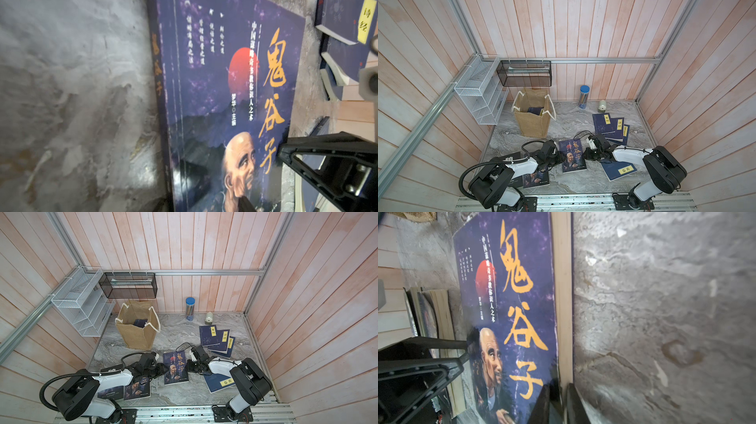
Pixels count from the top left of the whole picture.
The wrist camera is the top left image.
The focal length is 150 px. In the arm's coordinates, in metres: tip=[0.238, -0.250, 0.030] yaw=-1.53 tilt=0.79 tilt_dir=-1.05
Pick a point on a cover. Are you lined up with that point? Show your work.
Cover: at (233, 208)
Spot straight below the gripper: (196, 197)
Offset right in the image ≈ 0.037 m
Offset up in the image ≈ -0.026 m
Image right, in the arm's axes = (cos(yaw), sin(yaw)) = (cos(-1.53), sin(-1.53)) = (0.041, -0.999)
Image up, in the arm's axes = (-sin(yaw), cos(yaw)) = (0.999, 0.041)
Move = offset right × image right + offset up × image up = 0.037 × (0.041, -0.999) + (-0.026) × (0.999, 0.041) = (-0.024, -0.038) m
New position = tip + move = (0.238, -0.250) + (-0.024, -0.038) = (0.214, -0.288) m
Distance to move = √((-0.024)² + (-0.038)²) = 0.045 m
Lined up (within 0.02 m)? 0.045 ≥ 0.02, so no
